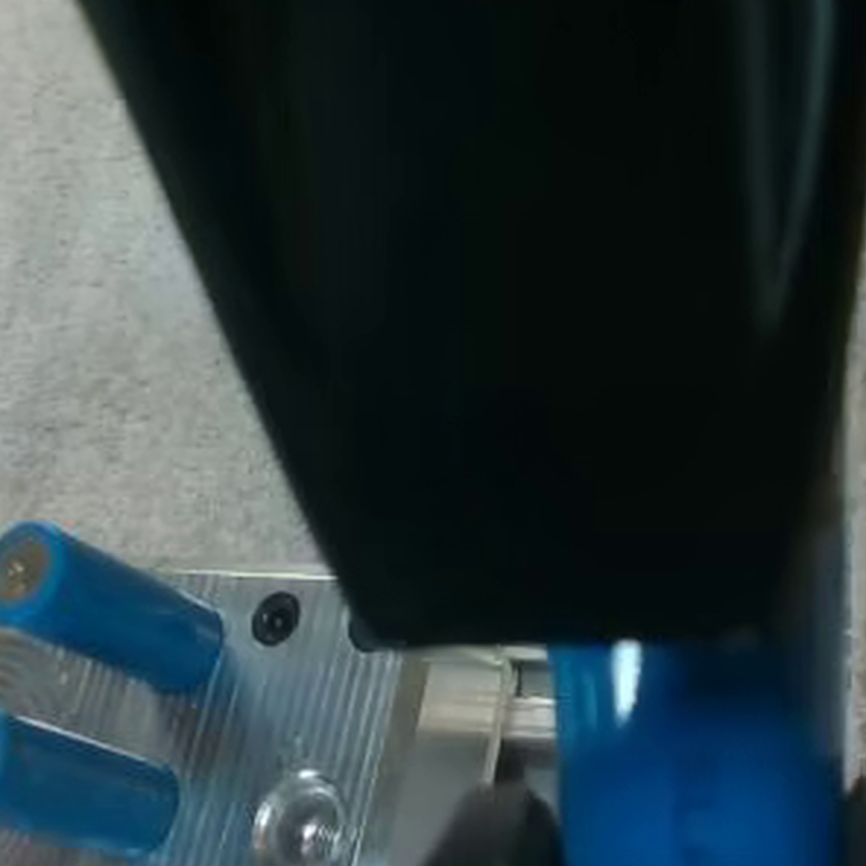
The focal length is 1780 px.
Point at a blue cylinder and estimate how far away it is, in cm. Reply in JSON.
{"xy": [57, 589], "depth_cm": 29.3}
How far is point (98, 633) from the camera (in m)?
0.303
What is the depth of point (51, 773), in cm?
29.3
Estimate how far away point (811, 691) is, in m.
0.082
